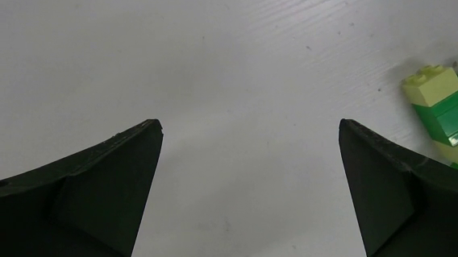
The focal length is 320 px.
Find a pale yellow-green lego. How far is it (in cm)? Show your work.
Location: (434, 82)
Endpoints: (408, 98), (454, 71)
Apparent size = sqrt((454 - 408)^2 + (98 - 71)^2) = 53 px
Physical size ≈ 4.1 cm
Distance from the camera = focal length * physical size / apparent size = 320 * 4.1 / 53 = 24.8 cm
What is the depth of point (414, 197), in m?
0.077
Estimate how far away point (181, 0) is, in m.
0.277
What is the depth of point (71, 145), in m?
0.285
